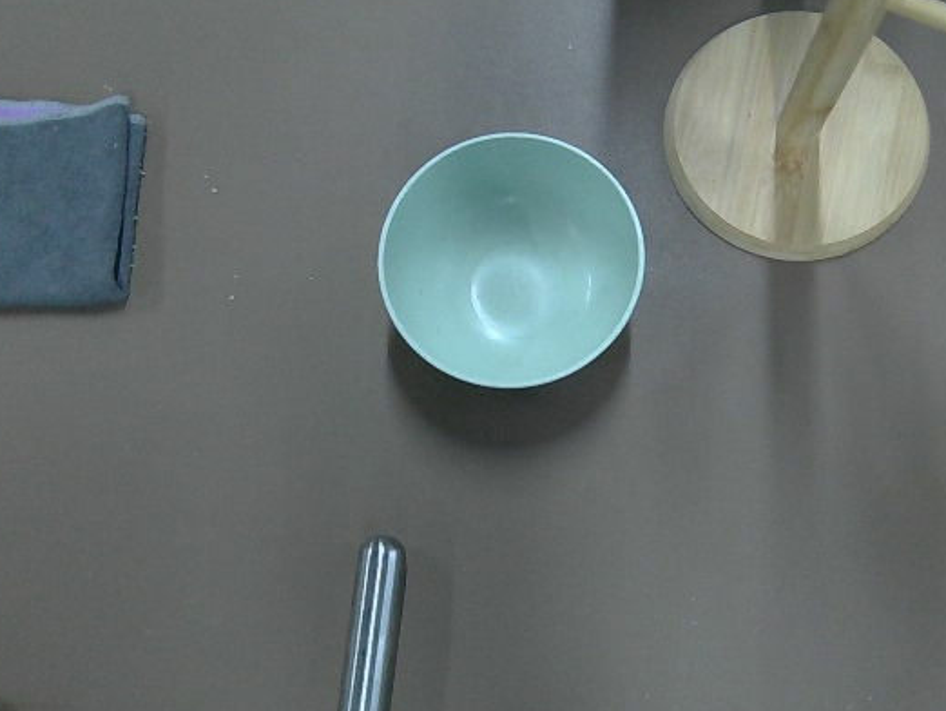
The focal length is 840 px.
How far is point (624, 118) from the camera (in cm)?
49.4
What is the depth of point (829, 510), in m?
0.447
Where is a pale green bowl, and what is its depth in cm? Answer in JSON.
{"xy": [510, 242], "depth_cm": 47.4}
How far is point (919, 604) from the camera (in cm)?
43.6
